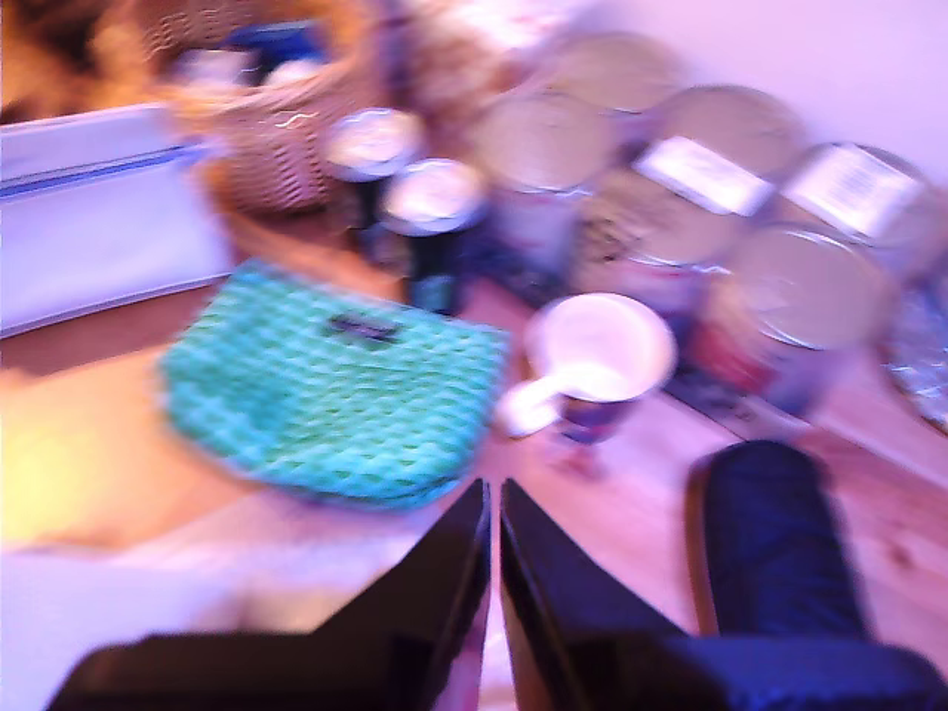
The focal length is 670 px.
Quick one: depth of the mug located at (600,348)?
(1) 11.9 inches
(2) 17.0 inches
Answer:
(2)
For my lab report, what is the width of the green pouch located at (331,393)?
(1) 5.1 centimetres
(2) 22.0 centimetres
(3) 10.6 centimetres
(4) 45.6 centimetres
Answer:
(2)
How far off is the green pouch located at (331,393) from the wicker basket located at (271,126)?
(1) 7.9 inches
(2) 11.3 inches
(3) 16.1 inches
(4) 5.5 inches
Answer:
(1)
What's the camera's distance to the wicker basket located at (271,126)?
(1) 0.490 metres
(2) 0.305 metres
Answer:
(1)
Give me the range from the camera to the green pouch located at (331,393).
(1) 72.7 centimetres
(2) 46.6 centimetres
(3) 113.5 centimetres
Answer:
(2)
